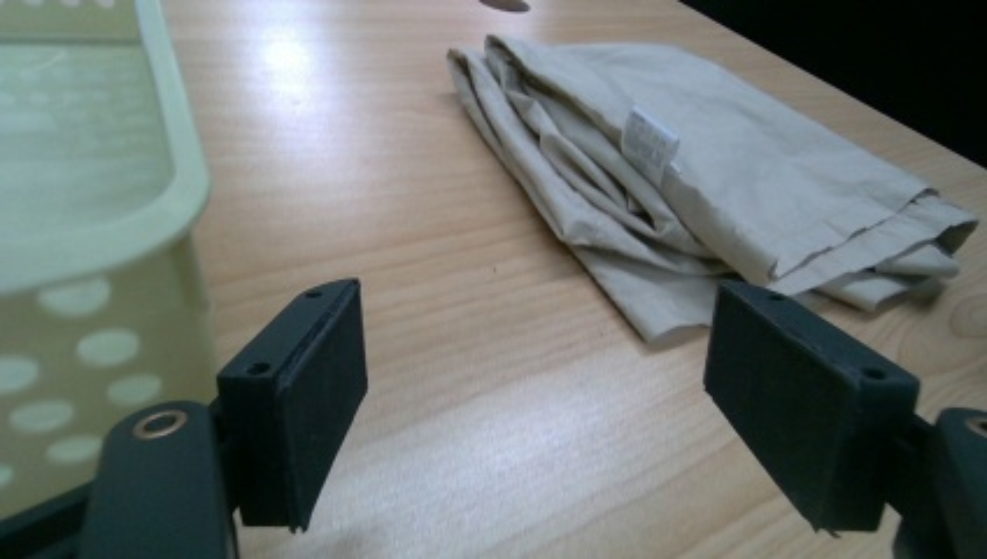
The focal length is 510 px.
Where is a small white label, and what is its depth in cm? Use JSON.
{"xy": [648, 143], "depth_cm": 20.8}
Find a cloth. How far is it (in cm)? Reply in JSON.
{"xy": [690, 182], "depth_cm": 20.5}
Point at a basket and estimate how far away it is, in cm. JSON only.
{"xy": [103, 178], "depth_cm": 20.1}
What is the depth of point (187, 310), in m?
0.100
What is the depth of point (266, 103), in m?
0.264
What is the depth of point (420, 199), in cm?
22.9
